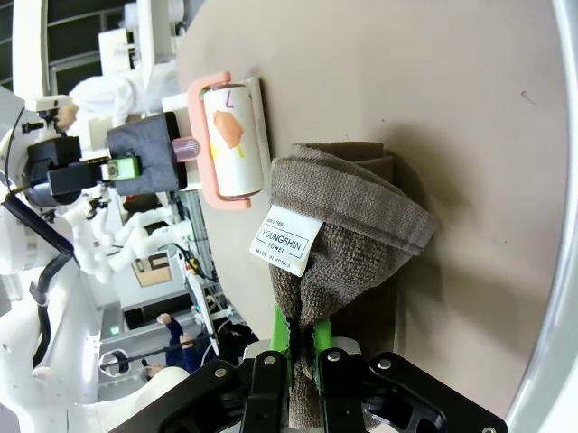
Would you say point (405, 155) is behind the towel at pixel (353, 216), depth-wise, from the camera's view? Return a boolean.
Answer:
true
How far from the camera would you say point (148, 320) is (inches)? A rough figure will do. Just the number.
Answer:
198
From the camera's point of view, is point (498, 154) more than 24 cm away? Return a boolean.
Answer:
false
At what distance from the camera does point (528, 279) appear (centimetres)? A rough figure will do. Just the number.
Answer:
12
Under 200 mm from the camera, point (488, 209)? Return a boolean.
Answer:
true
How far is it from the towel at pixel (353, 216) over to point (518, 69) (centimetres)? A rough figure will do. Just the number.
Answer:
9
